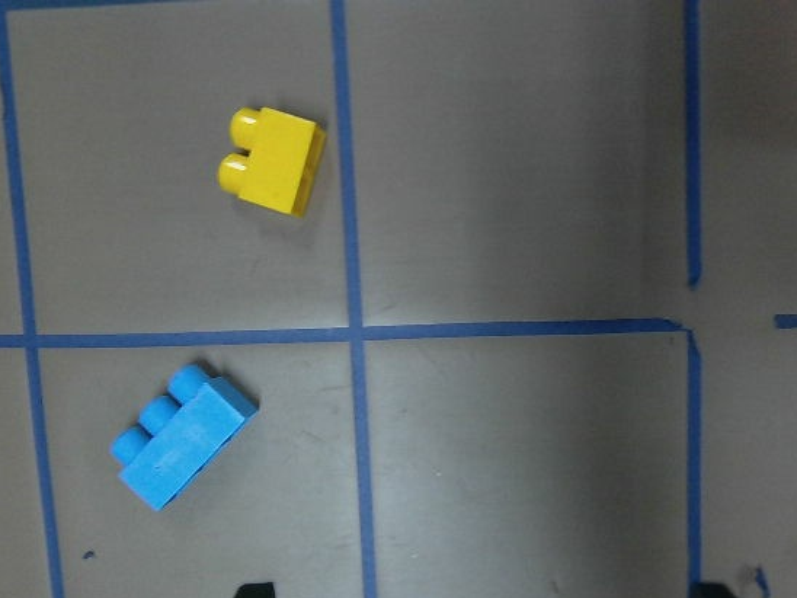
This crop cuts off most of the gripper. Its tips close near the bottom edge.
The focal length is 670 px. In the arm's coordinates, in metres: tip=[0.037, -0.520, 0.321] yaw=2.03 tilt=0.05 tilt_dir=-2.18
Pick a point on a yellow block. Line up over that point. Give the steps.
Yellow block: at (282, 144)
Spot straight below the gripper: (466, 400)
Gap right in the image ≈ -0.116 m
Gap up in the image ≈ 0.176 m
Image right, in the arm's axes = (cos(yaw), sin(yaw)) = (cos(2.03), sin(2.03)) = (-0.443, 0.896)
Image up, in the arm's axes = (-sin(yaw), cos(yaw)) = (-0.896, -0.443)
Move = gap right × image right + gap up × image up = -0.116 × (-0.443, 0.896) + 0.176 × (-0.896, -0.443) = (-0.106, -0.182) m
Goal = tip + move = (0.037, -0.520) + (-0.106, -0.182) = (-0.069, -0.702) m
Length of the move = √((-0.106)² + (-0.182)²) = 0.211 m
Lined up to begin with (within 0.02 m)? 0.211 ≥ 0.02, so no
